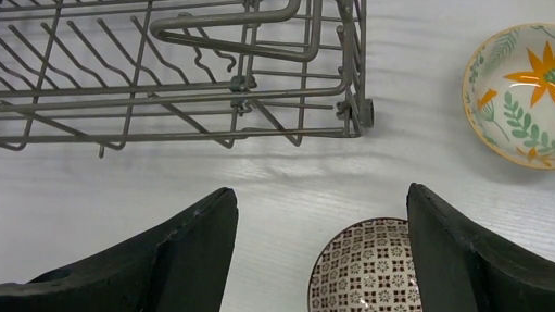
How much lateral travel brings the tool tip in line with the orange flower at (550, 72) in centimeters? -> Maybe 19.2 centimeters to the right.
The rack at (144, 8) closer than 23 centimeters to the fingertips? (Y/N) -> N
